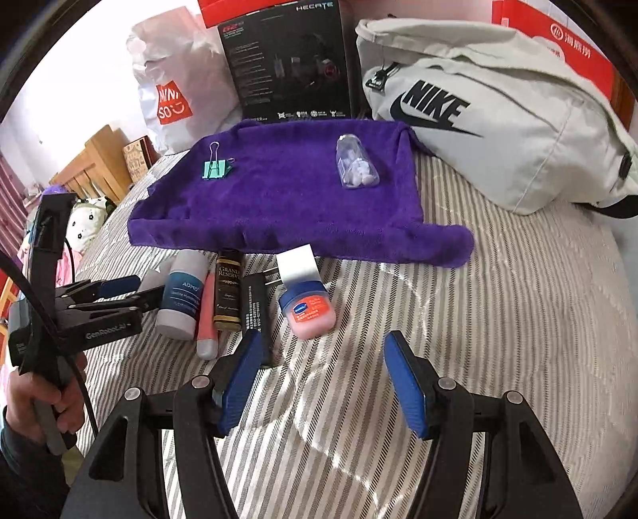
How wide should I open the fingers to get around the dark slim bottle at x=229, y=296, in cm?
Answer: Around 2.1 cm, I'd say.
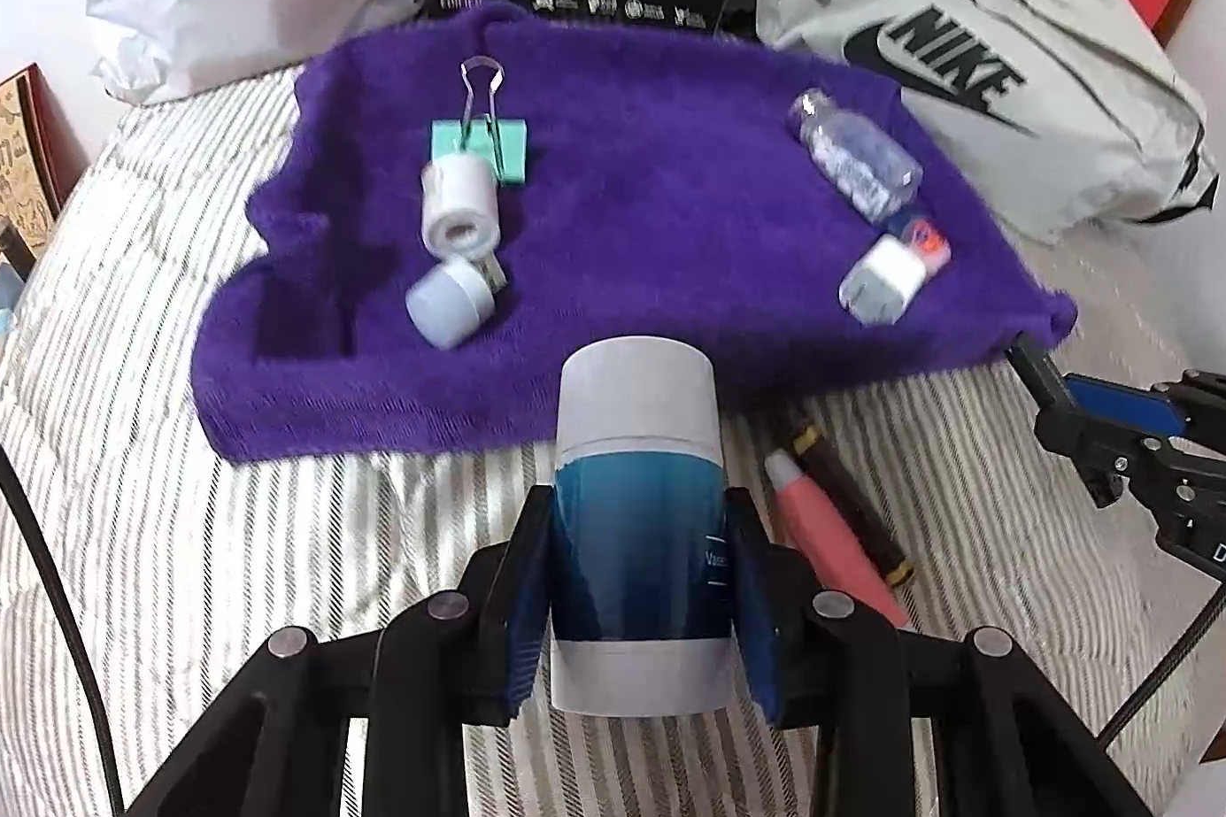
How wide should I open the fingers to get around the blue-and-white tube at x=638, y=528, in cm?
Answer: Around 3.3 cm, I'd say.
